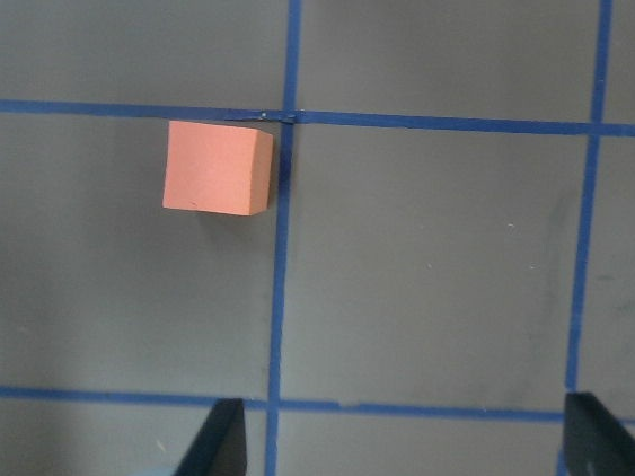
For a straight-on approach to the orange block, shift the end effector 112 mm left and 73 mm up.
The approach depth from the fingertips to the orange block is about 206 mm.
